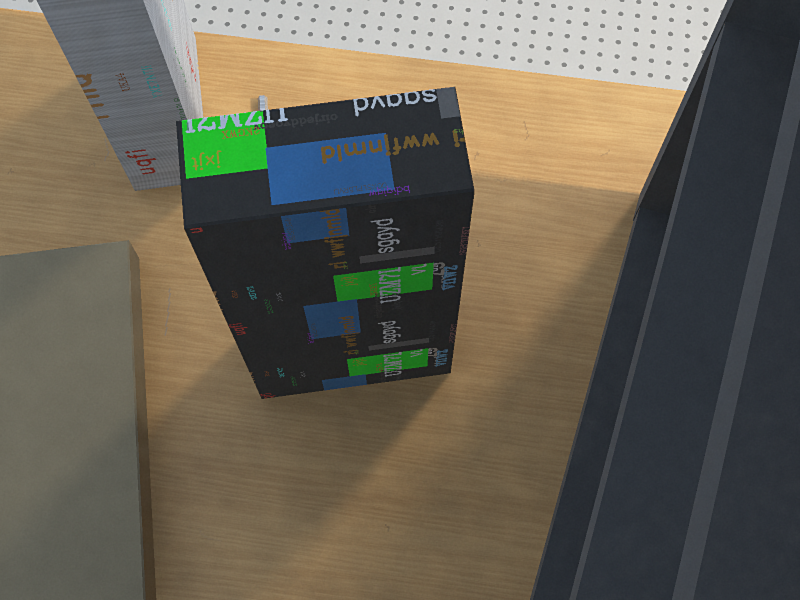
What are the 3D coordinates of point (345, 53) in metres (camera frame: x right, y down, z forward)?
(-0.029, -0.131, 0.574)

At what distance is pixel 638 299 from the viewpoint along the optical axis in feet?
1.66

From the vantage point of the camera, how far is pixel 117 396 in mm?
483

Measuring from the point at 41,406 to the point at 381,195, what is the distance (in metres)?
0.23

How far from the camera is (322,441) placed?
0.50 metres

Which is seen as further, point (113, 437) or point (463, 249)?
point (113, 437)

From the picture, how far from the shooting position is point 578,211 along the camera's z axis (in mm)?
540

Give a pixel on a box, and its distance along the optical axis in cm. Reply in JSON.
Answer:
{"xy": [333, 235], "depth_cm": 34.8}

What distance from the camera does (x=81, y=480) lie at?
47.0 centimetres

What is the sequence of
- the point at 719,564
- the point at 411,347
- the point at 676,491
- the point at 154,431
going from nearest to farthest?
the point at 719,564 → the point at 676,491 → the point at 411,347 → the point at 154,431

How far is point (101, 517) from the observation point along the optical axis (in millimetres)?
464

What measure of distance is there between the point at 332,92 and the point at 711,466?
0.42 m

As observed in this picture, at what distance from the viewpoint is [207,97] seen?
565mm

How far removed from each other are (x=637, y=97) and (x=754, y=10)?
190 millimetres

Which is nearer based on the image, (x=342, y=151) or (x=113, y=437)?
(x=342, y=151)

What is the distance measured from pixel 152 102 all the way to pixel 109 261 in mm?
81

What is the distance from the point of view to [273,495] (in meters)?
0.49

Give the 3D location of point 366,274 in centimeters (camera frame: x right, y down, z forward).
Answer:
(-1.2, -0.9, 38.2)
